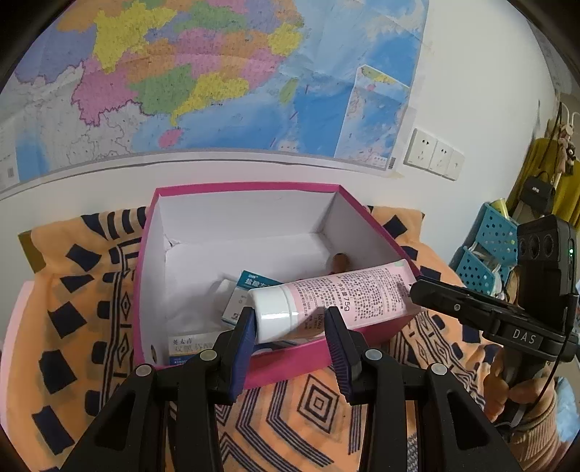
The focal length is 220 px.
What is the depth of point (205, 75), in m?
0.216
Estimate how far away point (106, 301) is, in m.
0.229
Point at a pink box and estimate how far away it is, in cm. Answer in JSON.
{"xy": [282, 231], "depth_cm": 39.3}
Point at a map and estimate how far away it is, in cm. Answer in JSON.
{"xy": [315, 79], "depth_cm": 26.2}
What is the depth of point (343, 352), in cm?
8.2
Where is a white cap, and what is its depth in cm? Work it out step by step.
Position in the image: (274, 320)
Opposite edges: (267, 286), (278, 340)
Size in the image = √((278 - 267)² + (340 - 286)²) = 55 px
True size ≈ 3.1 cm
Depth = focal length · true size / size in the image = 220 · 3.1 / 55 = 12.4 cm
